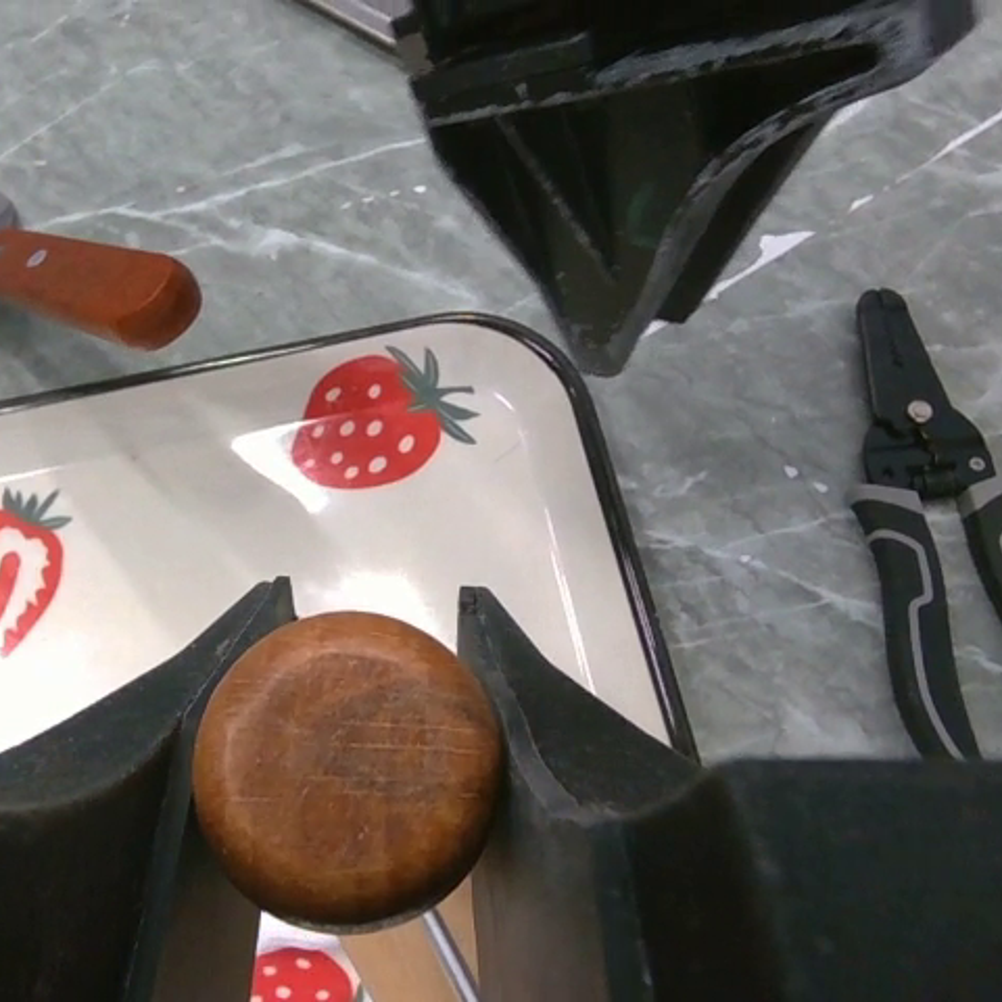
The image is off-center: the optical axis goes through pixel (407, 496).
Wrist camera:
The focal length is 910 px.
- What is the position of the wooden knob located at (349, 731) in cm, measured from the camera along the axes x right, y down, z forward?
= (-0.6, 2.3, 8.8)
